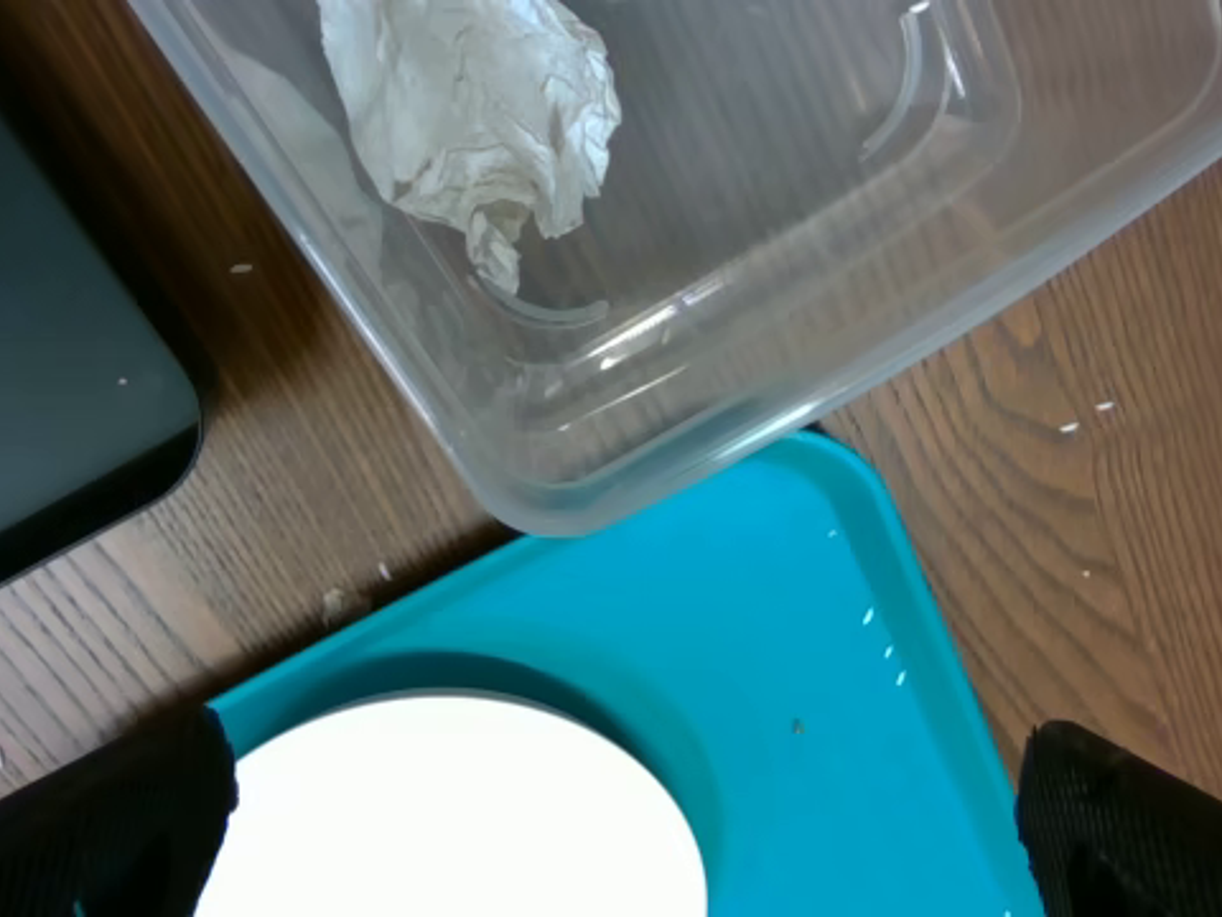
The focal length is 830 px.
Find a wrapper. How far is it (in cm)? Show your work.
Pixel: (479, 115)
Edges: (355, 150), (607, 150)
Apparent span = 607 − 355 = 252 px
Actual span ≈ 6.0 cm
Depth = focal length × actual span ÷ apparent span = 830 × 6.0 ÷ 252 = 19.8 cm
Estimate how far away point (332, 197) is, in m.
0.229
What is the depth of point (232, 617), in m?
0.261
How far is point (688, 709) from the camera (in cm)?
29.4
